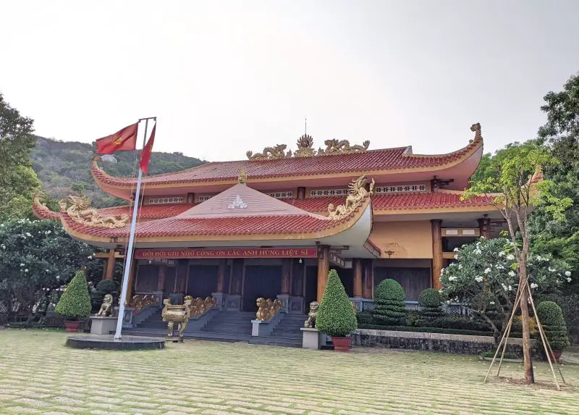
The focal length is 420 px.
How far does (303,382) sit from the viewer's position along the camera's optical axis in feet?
21.7

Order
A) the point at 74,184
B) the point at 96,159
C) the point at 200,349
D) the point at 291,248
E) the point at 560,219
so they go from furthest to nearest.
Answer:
the point at 74,184 → the point at 96,159 → the point at 291,248 → the point at 200,349 → the point at 560,219

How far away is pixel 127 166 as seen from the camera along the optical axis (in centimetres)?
7869

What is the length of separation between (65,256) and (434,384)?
16.4 m

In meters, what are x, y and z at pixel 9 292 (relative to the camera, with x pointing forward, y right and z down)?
(17.92, -12.06, 3.67)

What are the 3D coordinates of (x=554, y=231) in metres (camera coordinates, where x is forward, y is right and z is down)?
(18.33, 11.67, 1.05)

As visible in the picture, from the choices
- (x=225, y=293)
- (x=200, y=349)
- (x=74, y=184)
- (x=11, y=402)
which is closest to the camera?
(x=11, y=402)

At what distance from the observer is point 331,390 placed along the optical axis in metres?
5.98

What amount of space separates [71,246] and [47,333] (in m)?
4.29

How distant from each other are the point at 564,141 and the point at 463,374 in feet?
37.2

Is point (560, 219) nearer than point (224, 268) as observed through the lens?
Yes

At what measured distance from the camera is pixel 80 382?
577cm

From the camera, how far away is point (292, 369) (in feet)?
27.1

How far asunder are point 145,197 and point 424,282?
50.8 ft

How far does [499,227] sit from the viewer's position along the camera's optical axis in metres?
17.9

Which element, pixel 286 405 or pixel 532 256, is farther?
pixel 532 256

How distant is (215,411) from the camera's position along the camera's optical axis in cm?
437

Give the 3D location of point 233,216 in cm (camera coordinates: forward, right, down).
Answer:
(1595, -215, 33)

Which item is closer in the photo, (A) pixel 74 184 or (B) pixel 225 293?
(B) pixel 225 293

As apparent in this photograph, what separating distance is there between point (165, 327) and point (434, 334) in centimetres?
998

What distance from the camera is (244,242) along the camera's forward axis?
14.8 metres

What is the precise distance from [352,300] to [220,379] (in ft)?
34.3

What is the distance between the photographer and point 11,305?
18.3 meters
